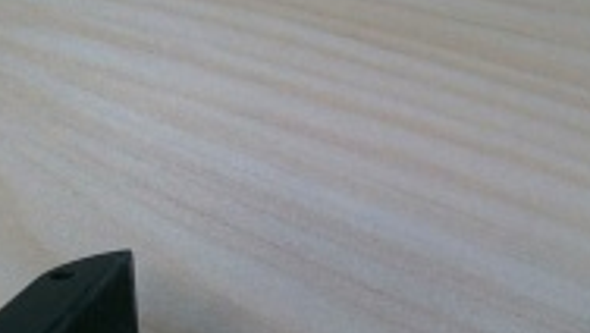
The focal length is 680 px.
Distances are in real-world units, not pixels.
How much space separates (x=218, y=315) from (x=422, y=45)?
68 mm

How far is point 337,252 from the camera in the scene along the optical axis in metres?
0.112

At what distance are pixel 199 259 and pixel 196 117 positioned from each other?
30 mm

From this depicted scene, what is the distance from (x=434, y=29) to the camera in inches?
5.51

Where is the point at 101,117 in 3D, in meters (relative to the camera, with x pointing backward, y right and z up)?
(-0.131, -0.035, 0.009)

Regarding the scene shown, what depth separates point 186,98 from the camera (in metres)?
0.133

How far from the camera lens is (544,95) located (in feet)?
0.422

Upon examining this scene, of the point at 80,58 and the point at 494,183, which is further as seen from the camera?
the point at 80,58

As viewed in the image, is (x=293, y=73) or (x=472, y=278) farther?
(x=293, y=73)

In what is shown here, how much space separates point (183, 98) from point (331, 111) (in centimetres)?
2.8

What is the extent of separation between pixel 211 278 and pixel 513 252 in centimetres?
4.9

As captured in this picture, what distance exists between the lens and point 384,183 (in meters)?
0.119

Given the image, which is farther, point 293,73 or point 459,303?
point 293,73

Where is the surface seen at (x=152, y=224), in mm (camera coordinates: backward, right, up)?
(-117, -24, -10)

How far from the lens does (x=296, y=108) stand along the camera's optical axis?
130mm

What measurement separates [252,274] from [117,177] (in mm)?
31

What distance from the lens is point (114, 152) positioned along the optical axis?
12.6 centimetres

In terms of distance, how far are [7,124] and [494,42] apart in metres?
0.095

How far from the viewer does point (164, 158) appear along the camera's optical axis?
0.125 meters

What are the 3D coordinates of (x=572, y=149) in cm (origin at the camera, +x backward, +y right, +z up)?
(-12.1, 5.0, 0.3)

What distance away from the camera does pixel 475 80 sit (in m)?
0.132
